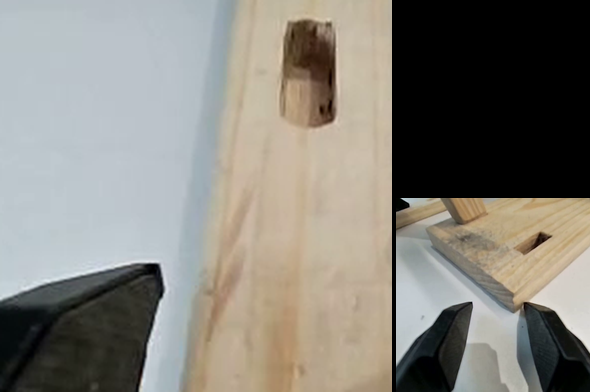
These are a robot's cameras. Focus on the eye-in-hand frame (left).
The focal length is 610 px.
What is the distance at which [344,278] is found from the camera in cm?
9.8

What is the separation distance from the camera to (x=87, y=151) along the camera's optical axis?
0.491ft

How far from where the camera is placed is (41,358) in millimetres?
68

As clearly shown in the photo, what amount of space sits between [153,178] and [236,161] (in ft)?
0.095

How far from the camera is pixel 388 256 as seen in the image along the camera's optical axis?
0.318 ft

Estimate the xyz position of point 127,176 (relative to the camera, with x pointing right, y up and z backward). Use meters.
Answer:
(-0.015, 0.004, -0.144)

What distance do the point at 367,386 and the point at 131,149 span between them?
0.083 metres

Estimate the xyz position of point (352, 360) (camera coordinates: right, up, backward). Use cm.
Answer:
(2.4, -2.6, -9.1)

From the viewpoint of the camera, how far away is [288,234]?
0.106 m

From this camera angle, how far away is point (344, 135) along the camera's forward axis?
0.117 meters

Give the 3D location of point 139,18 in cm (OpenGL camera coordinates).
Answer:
(-1.4, 4.8, -17.8)

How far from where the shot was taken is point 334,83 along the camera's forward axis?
12.6 cm

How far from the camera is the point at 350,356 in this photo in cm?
9.1

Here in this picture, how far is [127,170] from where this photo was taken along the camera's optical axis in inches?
5.69
